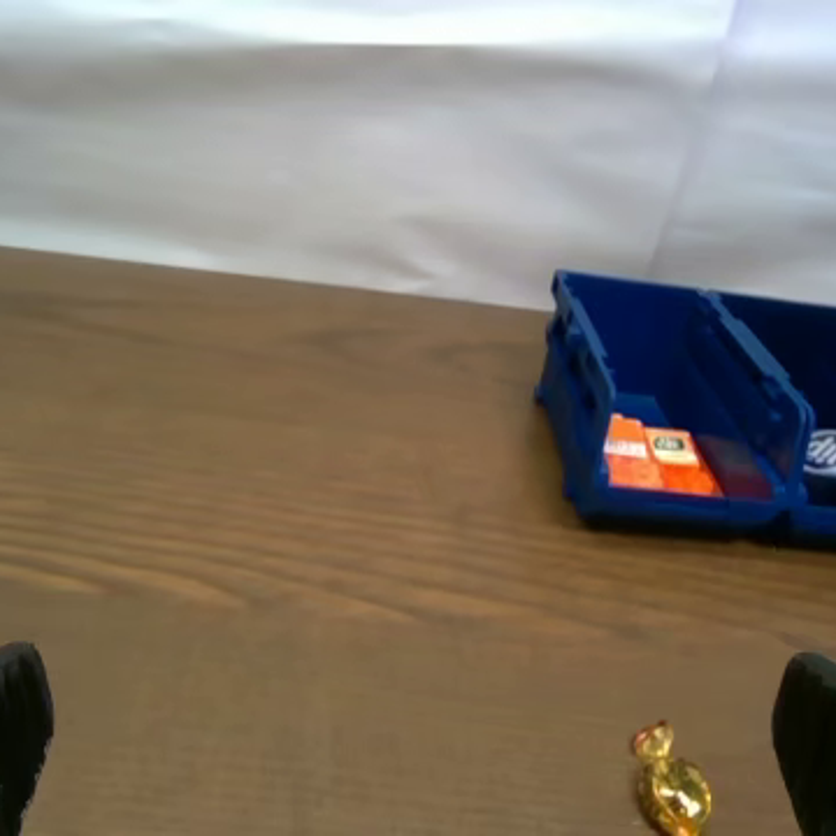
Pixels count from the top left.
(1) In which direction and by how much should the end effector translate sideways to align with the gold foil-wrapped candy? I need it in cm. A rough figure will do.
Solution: 9 cm right.
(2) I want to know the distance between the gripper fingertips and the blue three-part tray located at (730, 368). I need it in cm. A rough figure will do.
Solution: 38 cm.
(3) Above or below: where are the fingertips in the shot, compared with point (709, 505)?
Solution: Below.
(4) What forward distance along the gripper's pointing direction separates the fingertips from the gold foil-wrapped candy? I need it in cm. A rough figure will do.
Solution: 11 cm.
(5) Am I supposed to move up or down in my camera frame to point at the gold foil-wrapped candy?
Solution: Down.
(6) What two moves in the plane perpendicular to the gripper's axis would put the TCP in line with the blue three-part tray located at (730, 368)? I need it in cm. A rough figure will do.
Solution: 16 cm right, then 9 cm down.
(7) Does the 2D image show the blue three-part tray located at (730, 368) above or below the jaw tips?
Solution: Above.
